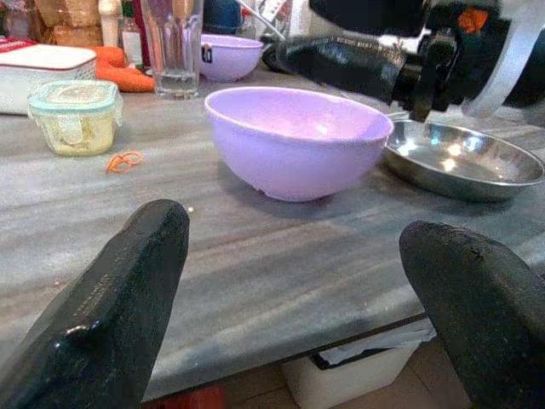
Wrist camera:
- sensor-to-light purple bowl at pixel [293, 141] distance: 213mm
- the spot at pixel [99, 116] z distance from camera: 292mm
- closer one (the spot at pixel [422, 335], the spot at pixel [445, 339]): the spot at pixel [445, 339]
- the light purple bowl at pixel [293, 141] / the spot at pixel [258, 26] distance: 605mm
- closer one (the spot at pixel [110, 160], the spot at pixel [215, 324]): the spot at pixel [215, 324]
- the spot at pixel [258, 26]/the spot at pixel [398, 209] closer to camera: the spot at pixel [398, 209]
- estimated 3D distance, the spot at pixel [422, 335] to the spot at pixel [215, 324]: 752mm
